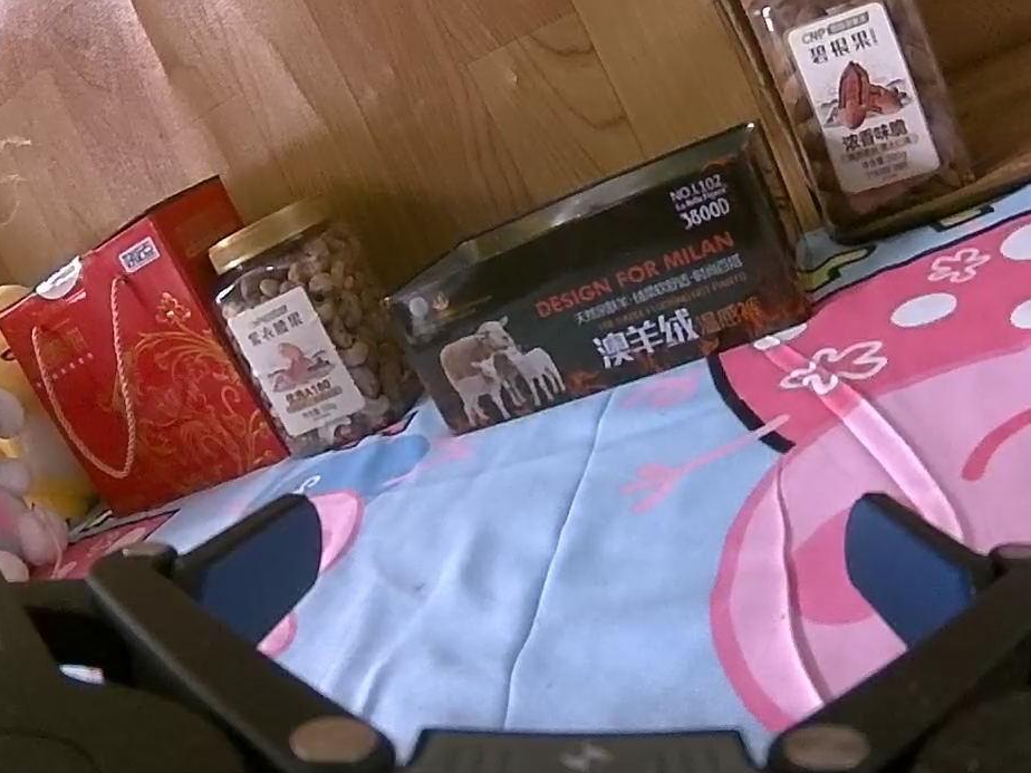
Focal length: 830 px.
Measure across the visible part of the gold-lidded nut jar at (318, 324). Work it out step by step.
True span ~ 10.5 cm
Opposite edges: (243, 364), (383, 291)
Span in pixels = sqrt((383 - 243)**2 + (364 - 291)**2) = 158 px
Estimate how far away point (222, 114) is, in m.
0.603
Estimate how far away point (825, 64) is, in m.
0.418
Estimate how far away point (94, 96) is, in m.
0.611
